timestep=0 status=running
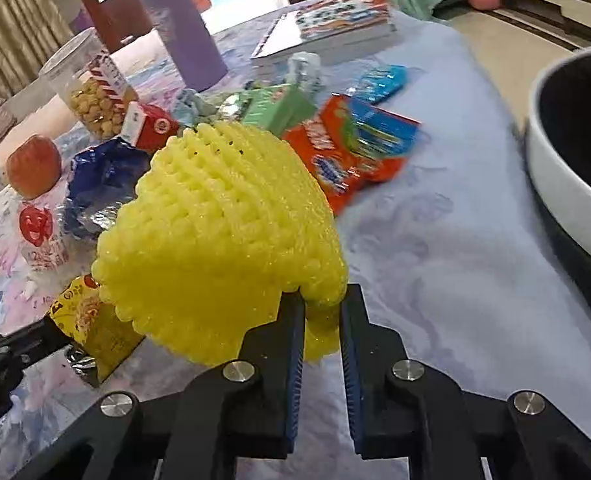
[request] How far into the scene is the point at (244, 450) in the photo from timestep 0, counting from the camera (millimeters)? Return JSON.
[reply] {"result_mm": 67}
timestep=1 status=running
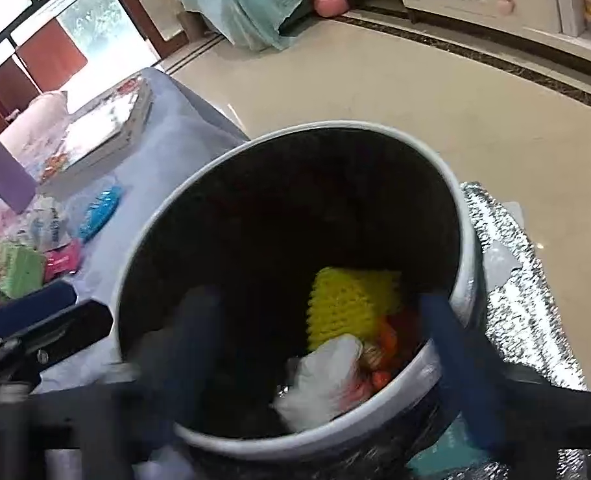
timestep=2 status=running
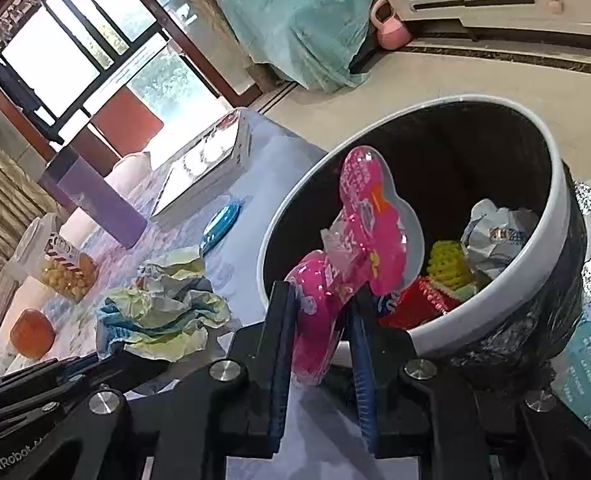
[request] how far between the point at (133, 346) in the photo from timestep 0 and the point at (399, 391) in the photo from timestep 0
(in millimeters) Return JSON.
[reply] {"result_mm": 171}
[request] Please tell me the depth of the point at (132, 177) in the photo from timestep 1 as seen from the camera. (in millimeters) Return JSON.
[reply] {"result_mm": 361}
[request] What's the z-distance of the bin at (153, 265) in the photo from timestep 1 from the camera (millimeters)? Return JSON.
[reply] {"result_mm": 239}
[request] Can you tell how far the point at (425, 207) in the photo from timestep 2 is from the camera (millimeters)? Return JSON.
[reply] {"result_mm": 312}
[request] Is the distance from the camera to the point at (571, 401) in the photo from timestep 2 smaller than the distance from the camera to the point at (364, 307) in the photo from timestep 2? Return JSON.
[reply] {"result": false}
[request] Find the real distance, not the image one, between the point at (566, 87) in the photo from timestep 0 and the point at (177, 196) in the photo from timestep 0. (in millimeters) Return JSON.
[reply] {"result_mm": 217}
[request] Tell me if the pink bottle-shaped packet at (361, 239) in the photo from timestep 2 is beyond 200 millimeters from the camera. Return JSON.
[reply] {"result": false}
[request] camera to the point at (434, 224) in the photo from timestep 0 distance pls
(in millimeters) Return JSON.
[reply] {"result_mm": 181}
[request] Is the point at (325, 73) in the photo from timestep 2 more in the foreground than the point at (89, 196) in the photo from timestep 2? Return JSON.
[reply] {"result": false}
